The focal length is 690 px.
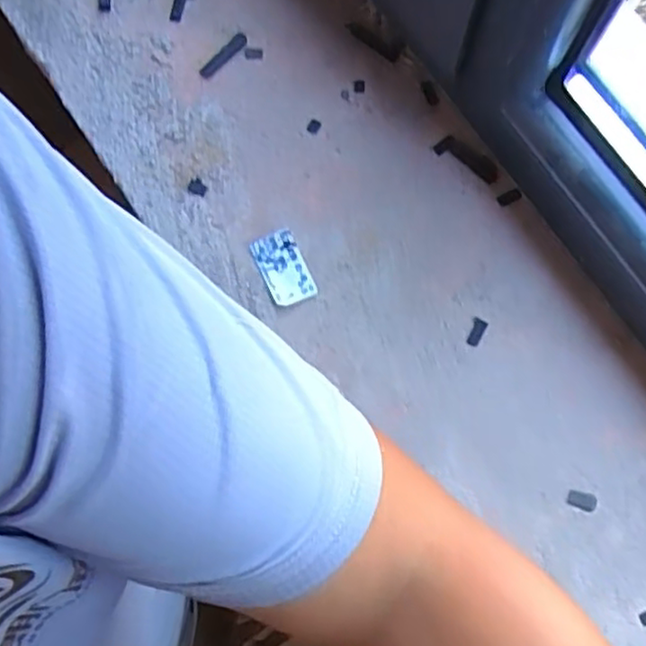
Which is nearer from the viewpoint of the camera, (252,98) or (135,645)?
(135,645)

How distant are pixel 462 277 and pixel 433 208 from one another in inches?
2.13

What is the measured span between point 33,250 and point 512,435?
345mm

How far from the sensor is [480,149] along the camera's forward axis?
0.485 meters

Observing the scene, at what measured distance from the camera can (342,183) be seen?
488mm

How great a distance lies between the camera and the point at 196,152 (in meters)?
0.495

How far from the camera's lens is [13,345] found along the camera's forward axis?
0.171m

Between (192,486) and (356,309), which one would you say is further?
(356,309)

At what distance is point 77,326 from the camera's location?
0.183 metres

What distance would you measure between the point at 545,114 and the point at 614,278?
0.367ft

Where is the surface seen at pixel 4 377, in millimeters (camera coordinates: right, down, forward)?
(-77, 13, 170)

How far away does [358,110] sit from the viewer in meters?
0.499

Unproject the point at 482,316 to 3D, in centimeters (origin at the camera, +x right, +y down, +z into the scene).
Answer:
(10.7, -0.5, 46.1)

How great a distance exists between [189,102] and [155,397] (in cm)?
35.6

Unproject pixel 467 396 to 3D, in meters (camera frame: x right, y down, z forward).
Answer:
(0.095, 0.048, 0.453)

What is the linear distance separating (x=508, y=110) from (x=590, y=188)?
2.83 inches

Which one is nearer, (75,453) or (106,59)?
(75,453)

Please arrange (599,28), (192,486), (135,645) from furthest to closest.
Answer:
(599,28), (135,645), (192,486)

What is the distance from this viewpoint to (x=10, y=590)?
0.218m

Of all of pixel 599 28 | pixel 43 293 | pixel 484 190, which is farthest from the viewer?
pixel 484 190

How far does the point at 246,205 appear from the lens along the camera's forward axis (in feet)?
1.586

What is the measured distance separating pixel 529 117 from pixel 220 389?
29.2 centimetres

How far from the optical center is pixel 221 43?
1.675 ft
